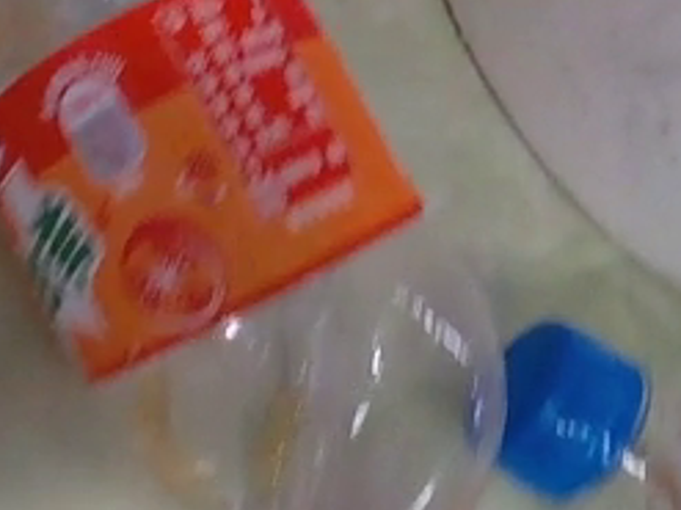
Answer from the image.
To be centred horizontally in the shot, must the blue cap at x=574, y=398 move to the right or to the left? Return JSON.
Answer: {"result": "left"}
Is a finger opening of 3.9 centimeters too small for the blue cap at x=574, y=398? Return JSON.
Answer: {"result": false}
